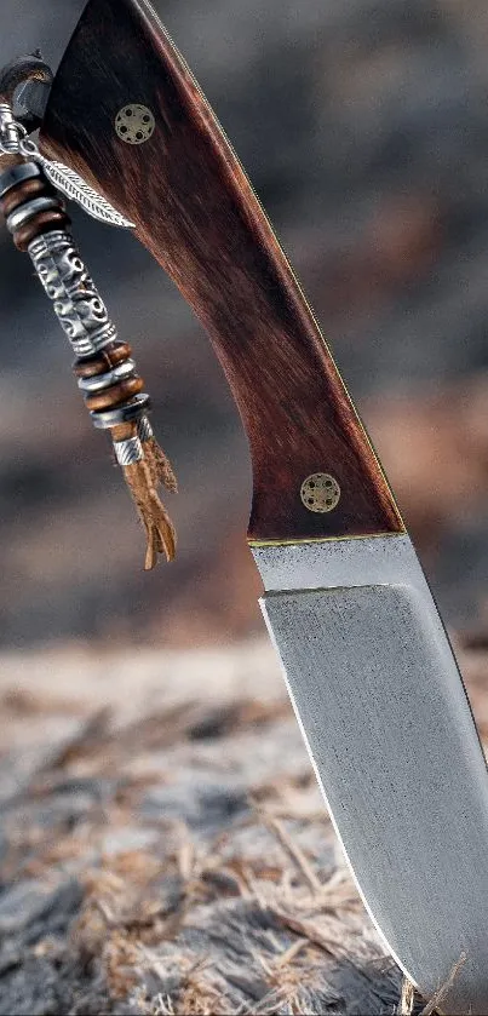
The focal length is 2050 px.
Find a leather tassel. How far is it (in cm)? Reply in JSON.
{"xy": [148, 486], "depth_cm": 42.0}
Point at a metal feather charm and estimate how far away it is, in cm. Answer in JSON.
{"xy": [75, 188], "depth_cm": 40.0}
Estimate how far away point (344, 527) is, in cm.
41.6
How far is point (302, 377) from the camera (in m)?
0.412
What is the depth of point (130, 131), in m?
0.401
